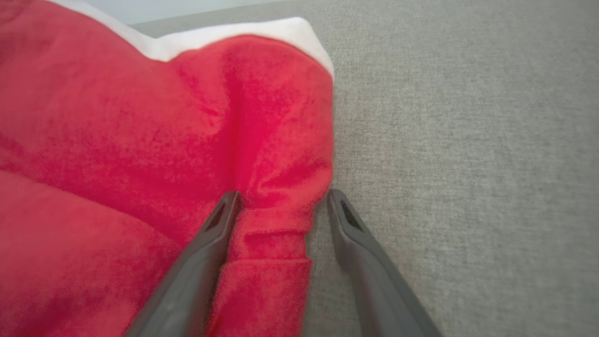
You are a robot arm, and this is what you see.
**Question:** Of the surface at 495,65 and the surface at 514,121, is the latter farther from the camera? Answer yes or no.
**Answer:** No.

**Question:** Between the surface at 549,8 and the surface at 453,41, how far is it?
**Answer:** About 7 cm.

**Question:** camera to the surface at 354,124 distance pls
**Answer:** About 12 cm.

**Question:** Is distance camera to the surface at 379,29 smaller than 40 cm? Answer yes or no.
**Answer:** Yes.

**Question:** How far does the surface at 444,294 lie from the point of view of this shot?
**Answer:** About 8 cm.

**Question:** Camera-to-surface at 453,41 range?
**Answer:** About 15 cm.

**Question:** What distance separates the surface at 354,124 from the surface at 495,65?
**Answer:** About 8 cm.

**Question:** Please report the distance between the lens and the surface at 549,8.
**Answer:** About 16 cm.

